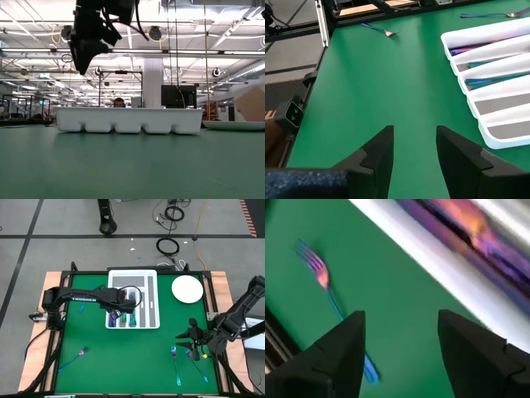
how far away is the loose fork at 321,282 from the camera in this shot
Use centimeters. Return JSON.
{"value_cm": 34.6}

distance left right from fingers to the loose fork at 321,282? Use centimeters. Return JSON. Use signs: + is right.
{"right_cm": -8.6}

